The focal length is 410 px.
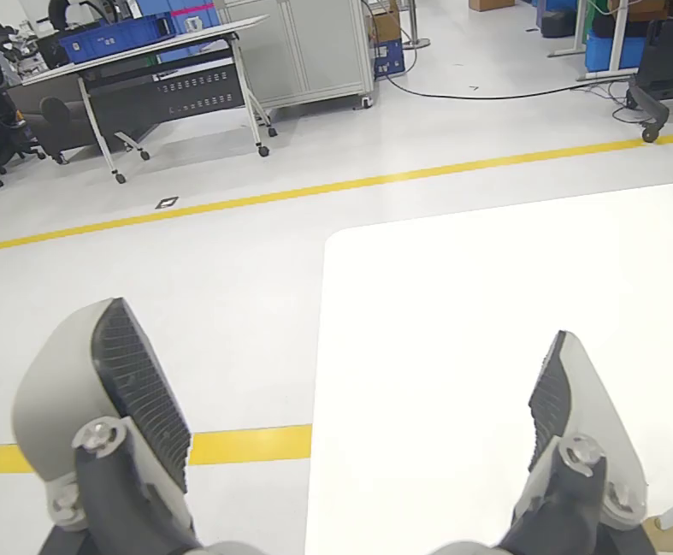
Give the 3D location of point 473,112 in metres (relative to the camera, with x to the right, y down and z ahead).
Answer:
(0.808, -0.975, 2.445)

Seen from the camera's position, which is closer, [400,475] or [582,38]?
[400,475]

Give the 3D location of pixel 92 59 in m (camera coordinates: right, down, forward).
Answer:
(-1.441, -1.287, 2.519)

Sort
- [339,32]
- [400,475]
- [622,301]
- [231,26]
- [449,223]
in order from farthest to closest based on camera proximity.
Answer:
[339,32], [231,26], [449,223], [622,301], [400,475]

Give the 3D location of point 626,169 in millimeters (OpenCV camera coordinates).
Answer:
(1224, -460, 1673)

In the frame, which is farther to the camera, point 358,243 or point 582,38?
point 582,38

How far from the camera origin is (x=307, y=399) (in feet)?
3.82

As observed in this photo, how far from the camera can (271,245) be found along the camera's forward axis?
1.84m

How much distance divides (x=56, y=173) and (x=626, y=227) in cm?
390.2

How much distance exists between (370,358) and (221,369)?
108.0cm

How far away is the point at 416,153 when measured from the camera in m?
2.21

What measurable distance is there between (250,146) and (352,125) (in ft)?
2.24

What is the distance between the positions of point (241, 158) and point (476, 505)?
266.2cm

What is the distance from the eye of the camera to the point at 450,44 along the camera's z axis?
142.99 inches

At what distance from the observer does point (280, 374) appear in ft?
4.13

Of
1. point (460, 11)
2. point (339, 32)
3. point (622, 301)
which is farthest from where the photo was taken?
point (460, 11)

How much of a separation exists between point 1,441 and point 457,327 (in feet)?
5.34

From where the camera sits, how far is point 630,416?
0.892 feet

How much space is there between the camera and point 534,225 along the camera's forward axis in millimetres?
455

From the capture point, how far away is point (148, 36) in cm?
248.2

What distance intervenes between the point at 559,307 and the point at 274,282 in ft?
4.38

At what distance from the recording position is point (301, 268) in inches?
65.06

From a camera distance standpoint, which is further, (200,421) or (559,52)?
(559,52)
